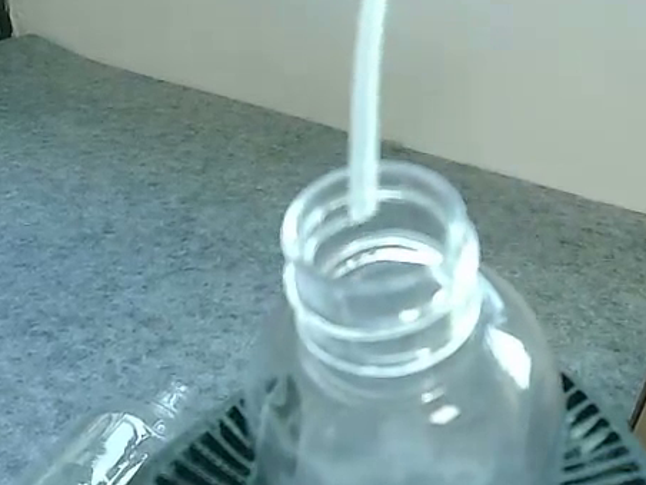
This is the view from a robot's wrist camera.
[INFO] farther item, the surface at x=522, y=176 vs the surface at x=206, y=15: The surface at x=206, y=15.
